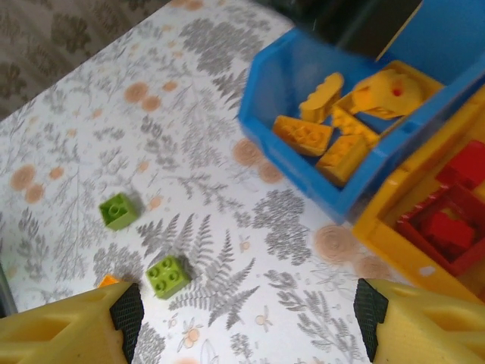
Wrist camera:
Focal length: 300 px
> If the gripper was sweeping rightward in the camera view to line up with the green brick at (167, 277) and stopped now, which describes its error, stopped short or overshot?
overshot
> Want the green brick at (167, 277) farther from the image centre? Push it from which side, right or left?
right
